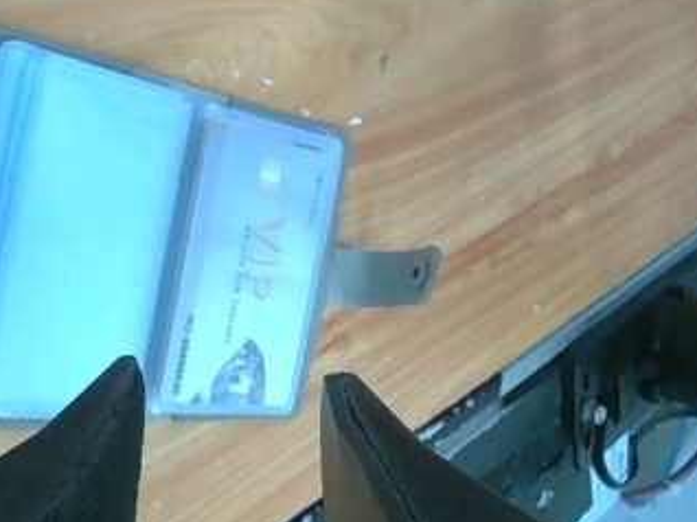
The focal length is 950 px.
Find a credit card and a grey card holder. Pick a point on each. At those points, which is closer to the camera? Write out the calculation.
Credit card: at (264, 198), depth ≈ 30.2 cm
Grey card holder: at (121, 198), depth ≈ 26.3 cm
Comparison: 26.3 < 30.2
Closer: grey card holder
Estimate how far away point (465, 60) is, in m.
0.383
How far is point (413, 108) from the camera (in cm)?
36.5
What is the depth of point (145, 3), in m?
0.273
